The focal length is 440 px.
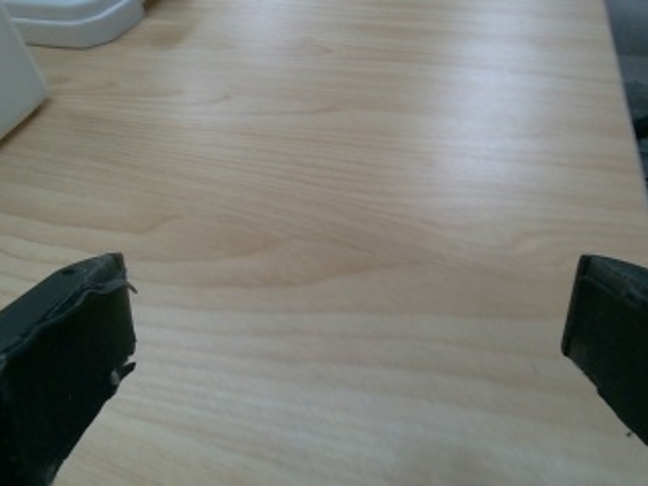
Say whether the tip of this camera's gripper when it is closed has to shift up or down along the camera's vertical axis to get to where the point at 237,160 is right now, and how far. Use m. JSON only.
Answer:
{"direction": "up", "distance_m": 0.048}

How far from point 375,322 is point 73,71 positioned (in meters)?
0.27

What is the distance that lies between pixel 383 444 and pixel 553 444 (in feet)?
0.16

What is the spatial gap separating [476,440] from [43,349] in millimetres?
121

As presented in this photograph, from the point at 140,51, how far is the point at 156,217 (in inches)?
6.73

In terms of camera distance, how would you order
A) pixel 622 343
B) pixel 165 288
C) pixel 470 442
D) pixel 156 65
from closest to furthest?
pixel 622 343
pixel 470 442
pixel 165 288
pixel 156 65

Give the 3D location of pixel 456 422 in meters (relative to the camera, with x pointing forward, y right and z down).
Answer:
(0.137, 0.041, 0.055)

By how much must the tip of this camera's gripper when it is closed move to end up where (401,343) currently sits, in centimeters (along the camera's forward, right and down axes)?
(4.2, 2.2, 2.9)

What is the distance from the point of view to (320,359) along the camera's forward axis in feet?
0.50

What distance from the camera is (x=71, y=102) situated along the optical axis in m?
0.27

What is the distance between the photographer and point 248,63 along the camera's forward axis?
0.937 ft

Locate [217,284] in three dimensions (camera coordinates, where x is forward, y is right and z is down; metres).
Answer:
(0.175, -0.043, 0.017)

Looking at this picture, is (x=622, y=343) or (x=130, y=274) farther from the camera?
(x=130, y=274)

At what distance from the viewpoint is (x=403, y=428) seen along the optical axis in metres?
0.14

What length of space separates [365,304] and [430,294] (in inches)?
0.98

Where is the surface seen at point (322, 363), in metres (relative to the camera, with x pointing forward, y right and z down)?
(0.151, 0.000, 0.041)

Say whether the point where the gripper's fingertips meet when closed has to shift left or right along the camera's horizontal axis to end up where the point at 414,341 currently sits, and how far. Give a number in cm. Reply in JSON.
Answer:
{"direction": "right", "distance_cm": 2.6}

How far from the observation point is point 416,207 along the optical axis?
0.641 ft

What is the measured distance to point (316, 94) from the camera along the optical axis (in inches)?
10.15

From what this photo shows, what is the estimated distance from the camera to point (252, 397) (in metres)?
0.14

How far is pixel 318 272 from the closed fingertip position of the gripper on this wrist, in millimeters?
64

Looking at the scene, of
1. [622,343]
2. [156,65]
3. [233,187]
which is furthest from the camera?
[156,65]

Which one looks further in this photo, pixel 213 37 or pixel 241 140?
pixel 213 37

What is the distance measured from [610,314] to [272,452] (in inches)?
4.00

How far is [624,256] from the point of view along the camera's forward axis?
17.3cm

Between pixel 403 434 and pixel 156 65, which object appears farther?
pixel 156 65

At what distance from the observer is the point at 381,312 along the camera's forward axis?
16.3 cm
